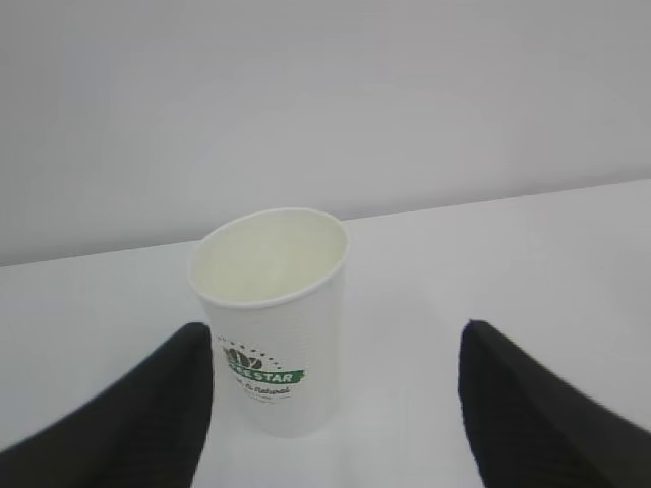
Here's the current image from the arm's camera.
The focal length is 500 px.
Give me the depth of the cup at pixel [273, 316].
(A) 6 in (B) 9 in (C) 15 in
(B)
From this vantage point, how far off is the spot at [509, 54]?
(A) 9 in (B) 4 in (C) 18 in
(C)
which one closer to camera, the spot at [610, 251] or the spot at [274, 447]?
(A) the spot at [610, 251] (B) the spot at [274, 447]
(B)
